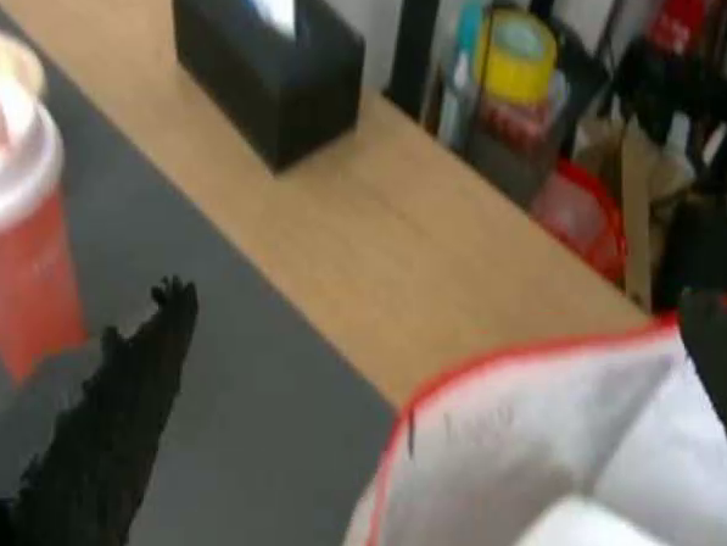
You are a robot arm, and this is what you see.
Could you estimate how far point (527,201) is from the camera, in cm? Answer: Point (527,201) sits about 95.9 centimeters away.
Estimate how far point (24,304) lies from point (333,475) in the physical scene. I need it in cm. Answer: Best guess: 24.6 centimeters.
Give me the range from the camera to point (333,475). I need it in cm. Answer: 49.1 centimeters or so.
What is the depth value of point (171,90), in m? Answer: Close to 0.721 meters.
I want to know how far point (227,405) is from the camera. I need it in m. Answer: Roughly 0.514 meters.
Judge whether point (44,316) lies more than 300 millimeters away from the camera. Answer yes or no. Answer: yes
